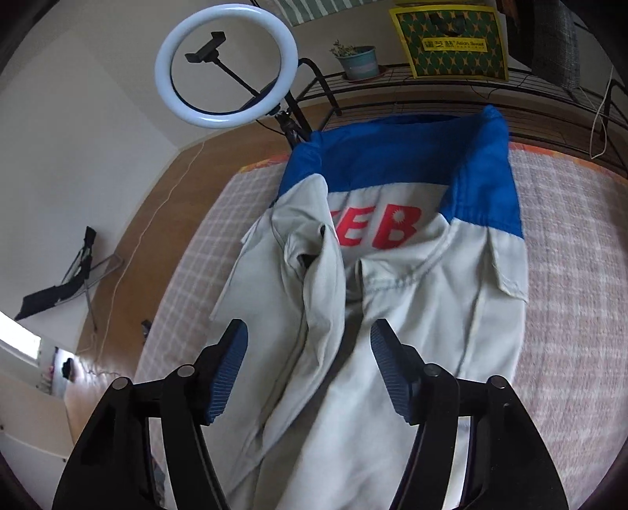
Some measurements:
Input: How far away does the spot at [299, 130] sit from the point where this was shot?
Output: 45.0 centimeters
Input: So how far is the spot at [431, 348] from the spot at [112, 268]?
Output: 222.0 centimeters
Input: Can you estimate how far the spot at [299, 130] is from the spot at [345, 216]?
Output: 28.5 centimeters
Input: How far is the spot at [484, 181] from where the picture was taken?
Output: 16.2 centimeters
